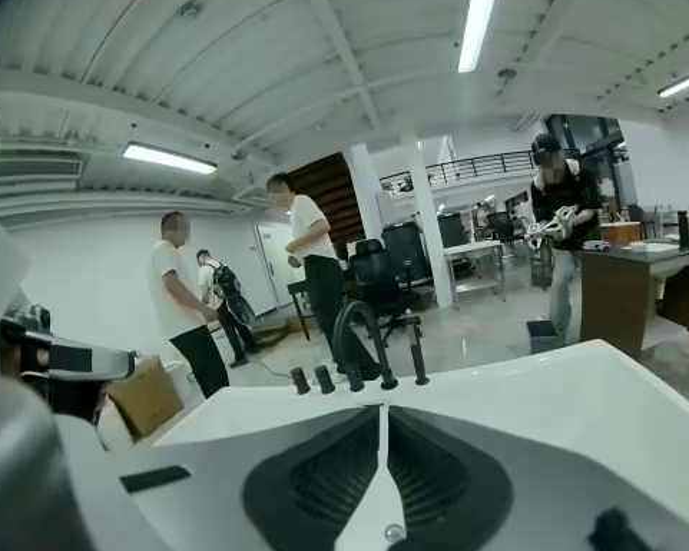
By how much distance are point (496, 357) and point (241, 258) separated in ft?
15.863

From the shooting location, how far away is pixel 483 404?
0.394m

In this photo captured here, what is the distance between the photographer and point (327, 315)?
4.989 feet

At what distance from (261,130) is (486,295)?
369.0cm

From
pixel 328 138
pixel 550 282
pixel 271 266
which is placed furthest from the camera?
pixel 271 266

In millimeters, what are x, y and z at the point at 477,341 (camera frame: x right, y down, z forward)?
(1208, 589, 1670)

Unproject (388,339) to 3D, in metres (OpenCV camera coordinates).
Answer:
(0.486, 0.719, 2.295)

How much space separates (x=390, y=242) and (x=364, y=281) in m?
1.011

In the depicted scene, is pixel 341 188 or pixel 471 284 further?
pixel 341 188

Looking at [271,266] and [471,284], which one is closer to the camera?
[471,284]

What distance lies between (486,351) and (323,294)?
1.400 m

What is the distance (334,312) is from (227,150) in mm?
2590

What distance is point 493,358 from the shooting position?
1.343m

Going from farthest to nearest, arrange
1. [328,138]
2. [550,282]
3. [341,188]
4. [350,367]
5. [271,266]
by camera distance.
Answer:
1. [271,266]
2. [341,188]
3. [328,138]
4. [550,282]
5. [350,367]

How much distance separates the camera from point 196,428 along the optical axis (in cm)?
67.6

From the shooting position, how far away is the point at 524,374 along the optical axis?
1.364 ft

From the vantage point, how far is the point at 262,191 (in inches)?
170.79

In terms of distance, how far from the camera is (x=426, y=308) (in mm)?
2970

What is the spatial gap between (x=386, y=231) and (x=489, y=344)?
2.290 metres

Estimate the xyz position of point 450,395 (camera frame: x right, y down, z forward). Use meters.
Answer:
(0.271, 0.314, 0.465)

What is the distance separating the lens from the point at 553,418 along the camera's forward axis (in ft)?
0.856

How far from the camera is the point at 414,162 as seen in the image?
2752 millimetres

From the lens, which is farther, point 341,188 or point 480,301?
point 341,188
